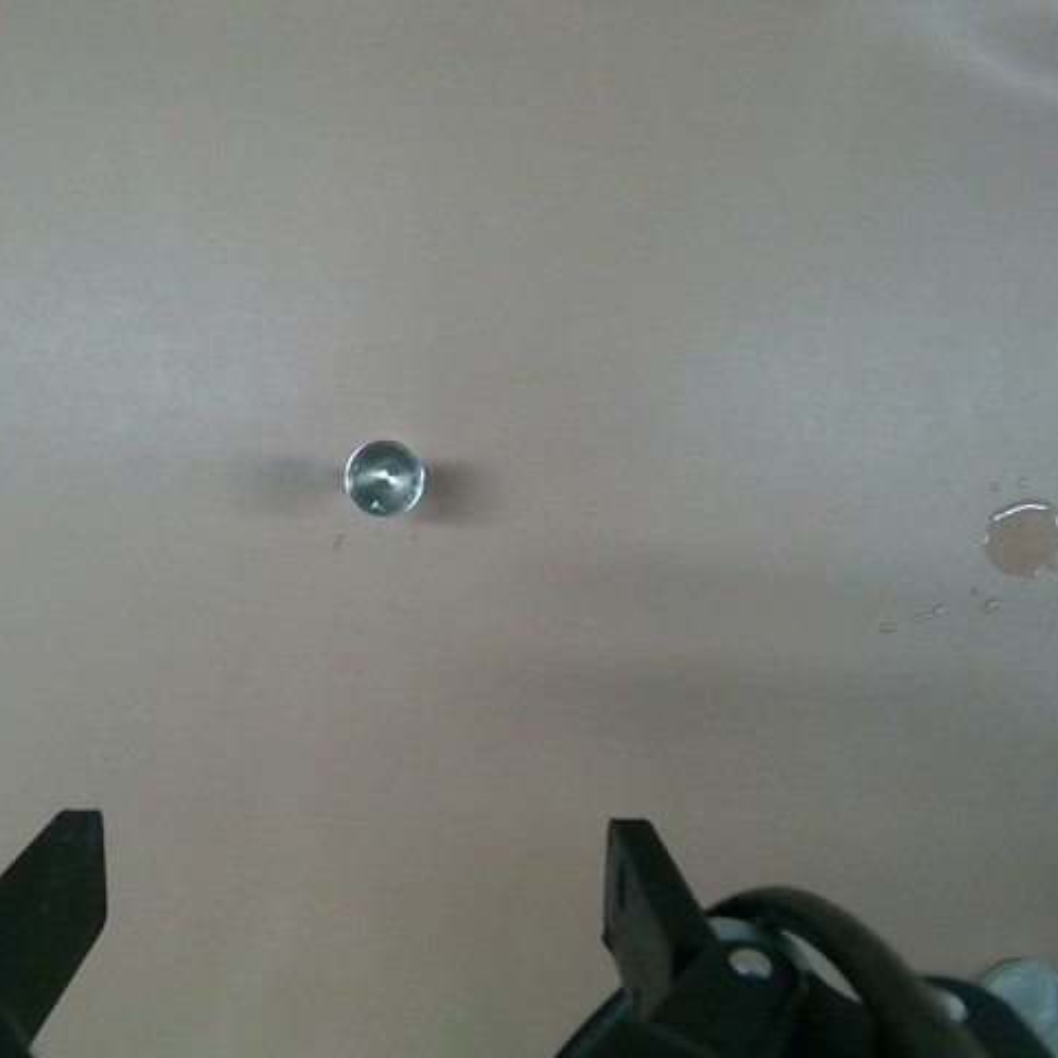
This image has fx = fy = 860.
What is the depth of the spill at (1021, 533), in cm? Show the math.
Physical size ≈ 5.8 cm
Edges: (1012, 503), (1035, 574)
Apparent size = √((1035 - 1012)² + (574 - 503)²) = 75 px
Depth = focal length · physical size / apparent size = 860 · 5.8 / 75 = 66.5 cm
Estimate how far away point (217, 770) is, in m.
0.661
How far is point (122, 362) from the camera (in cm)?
62.8
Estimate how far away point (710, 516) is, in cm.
64.1
